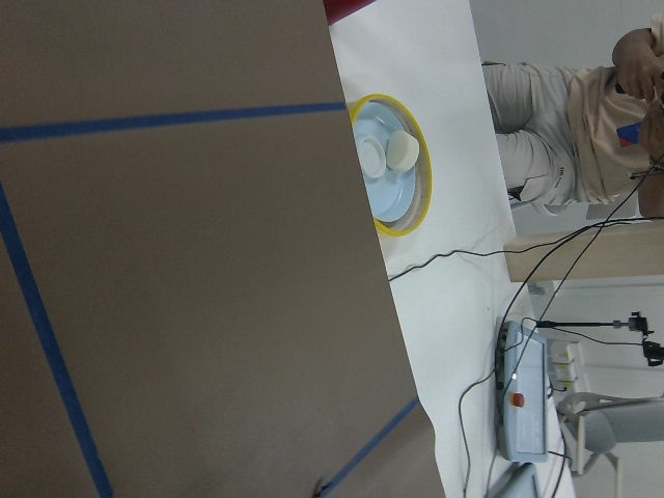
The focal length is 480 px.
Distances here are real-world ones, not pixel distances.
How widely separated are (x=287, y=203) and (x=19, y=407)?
0.30m

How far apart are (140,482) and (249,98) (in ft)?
1.21

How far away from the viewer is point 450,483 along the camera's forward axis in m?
0.90

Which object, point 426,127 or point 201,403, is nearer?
point 201,403

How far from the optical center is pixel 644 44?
120.7 cm

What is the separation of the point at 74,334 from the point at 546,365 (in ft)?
3.75

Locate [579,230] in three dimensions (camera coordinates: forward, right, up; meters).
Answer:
(1.080, 0.556, 0.045)

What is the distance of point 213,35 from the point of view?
1.553 ft

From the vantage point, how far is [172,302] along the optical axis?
41.8cm

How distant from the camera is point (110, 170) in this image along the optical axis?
38.9 centimetres

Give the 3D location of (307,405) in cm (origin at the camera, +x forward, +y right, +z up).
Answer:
(51.9, -2.6, -16.6)

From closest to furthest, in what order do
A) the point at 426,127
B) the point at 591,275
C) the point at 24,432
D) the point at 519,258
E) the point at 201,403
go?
1. the point at 24,432
2. the point at 201,403
3. the point at 426,127
4. the point at 591,275
5. the point at 519,258

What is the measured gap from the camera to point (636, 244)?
98.4cm

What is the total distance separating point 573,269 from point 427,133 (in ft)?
1.50

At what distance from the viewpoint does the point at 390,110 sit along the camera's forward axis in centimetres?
77.3

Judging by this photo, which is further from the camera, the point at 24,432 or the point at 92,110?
the point at 92,110

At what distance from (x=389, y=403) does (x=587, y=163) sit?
101.4cm

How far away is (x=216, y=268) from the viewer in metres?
0.45

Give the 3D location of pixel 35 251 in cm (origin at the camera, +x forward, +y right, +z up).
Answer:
(34.5, -21.3, 0.0)

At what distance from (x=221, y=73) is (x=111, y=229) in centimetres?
19.6

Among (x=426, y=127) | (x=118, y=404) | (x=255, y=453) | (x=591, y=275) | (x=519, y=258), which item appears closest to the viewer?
(x=118, y=404)

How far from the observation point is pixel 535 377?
115.4 centimetres

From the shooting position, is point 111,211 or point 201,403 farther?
point 201,403
